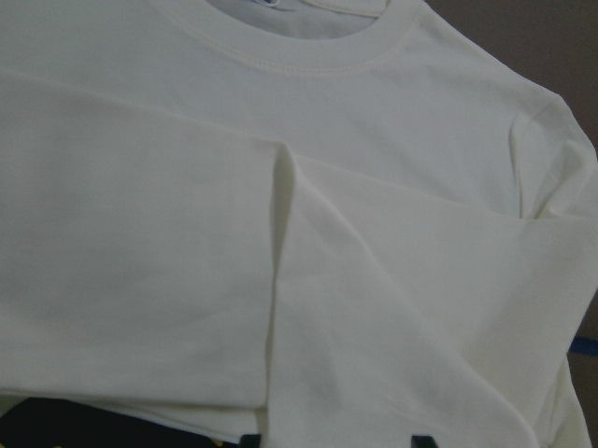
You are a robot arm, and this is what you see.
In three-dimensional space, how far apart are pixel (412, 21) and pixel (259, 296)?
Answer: 21.6 cm
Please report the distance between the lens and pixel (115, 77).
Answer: 21.7 cm
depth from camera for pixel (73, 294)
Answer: 17.9 cm
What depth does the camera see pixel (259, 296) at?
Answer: 20.2 cm
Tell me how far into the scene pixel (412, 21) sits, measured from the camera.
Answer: 29.3 cm
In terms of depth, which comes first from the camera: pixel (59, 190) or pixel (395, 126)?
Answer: pixel (59, 190)
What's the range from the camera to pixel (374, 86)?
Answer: 26.7 cm
